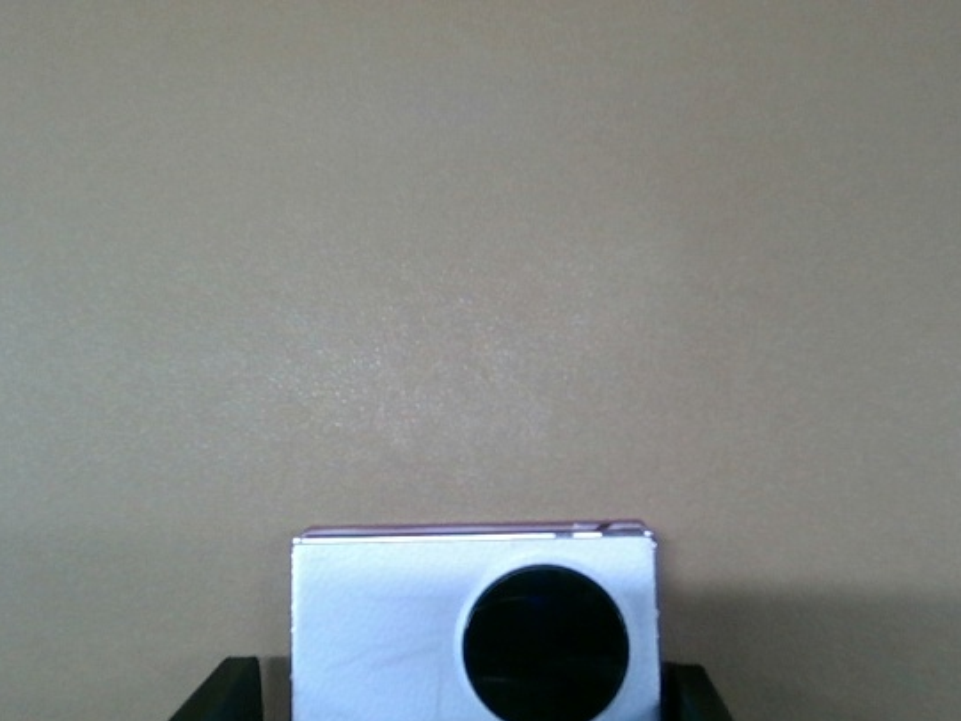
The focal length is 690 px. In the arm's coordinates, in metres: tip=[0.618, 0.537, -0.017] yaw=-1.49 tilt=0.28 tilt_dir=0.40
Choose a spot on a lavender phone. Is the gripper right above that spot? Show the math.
Lavender phone: pixel (395, 693)
Spot straight below the gripper: (469, 679)
Gap right in the image ≈ -0.010 m
Gap up in the image ≈ 0.003 m
Image right, in the arm's axes = (cos(yaw), sin(yaw)) = (cos(-1.49), sin(-1.49)) = (0.081, -0.997)
Image up, in the arm's axes = (-sin(yaw), cos(yaw)) = (0.997, 0.081)
Move = gap right × image right + gap up × image up = -0.010 × (0.081, -0.997) + 0.003 × (0.997, 0.081) = (0.002, 0.010) m
Target = tip + move = (0.618, 0.537) + (0.002, 0.010) = (0.620, 0.547) m
Distance to move = √(0.002² + 0.010²) = 0.010 m
Lined up (within 0.02 m)? 0.010 < 0.02, so yes
